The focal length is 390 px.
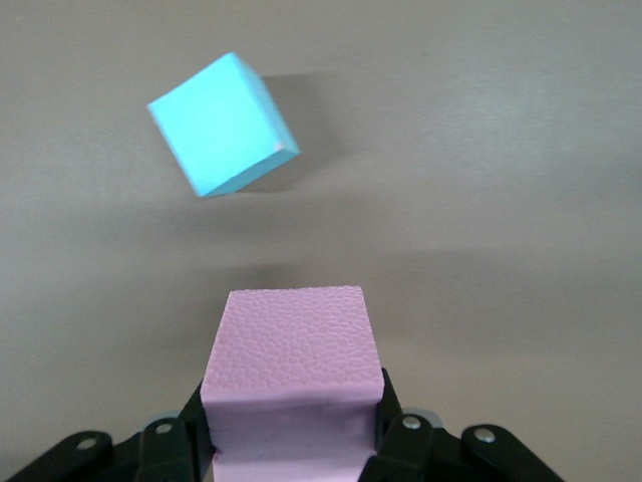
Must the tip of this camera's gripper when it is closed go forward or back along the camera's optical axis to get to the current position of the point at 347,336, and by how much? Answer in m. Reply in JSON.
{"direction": "back", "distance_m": 0.020}

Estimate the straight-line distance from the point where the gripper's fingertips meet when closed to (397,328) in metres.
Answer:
0.148

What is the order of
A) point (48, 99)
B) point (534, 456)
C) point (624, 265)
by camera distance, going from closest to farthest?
point (534, 456) < point (624, 265) < point (48, 99)

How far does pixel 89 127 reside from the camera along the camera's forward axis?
29.4cm

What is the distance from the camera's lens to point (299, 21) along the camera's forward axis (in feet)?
0.870

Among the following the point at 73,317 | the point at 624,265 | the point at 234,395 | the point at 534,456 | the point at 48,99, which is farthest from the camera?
the point at 73,317

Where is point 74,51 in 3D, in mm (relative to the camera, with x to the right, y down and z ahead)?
(-185, -142, 286)

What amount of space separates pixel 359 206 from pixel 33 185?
26.0 cm

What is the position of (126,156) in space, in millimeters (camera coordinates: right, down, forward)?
(-150, -66, 295)

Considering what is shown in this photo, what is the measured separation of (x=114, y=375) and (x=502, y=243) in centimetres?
33.1

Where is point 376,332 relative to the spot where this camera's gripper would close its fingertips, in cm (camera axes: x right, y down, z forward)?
(5.2, 0.9, 13.4)

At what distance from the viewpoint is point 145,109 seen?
0.287 meters

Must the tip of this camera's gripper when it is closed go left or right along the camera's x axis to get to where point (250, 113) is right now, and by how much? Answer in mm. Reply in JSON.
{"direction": "left", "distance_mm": 31}

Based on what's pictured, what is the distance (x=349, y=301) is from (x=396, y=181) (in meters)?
0.137

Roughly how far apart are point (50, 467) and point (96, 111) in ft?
0.890

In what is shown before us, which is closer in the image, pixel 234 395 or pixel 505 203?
pixel 234 395

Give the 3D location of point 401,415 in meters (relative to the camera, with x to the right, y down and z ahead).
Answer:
(0.024, 0.053, 0.118)

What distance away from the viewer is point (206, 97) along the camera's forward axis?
22.2cm

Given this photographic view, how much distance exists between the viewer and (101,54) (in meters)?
0.284

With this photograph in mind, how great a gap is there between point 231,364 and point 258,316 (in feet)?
0.090

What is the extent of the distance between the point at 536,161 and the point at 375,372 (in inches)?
8.33

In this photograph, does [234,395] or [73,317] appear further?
[73,317]

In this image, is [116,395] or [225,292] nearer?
[225,292]

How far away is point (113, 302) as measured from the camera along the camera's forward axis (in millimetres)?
318

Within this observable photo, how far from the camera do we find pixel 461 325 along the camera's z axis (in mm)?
290

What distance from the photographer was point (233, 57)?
21.7 cm

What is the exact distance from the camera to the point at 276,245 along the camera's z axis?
0.967ft
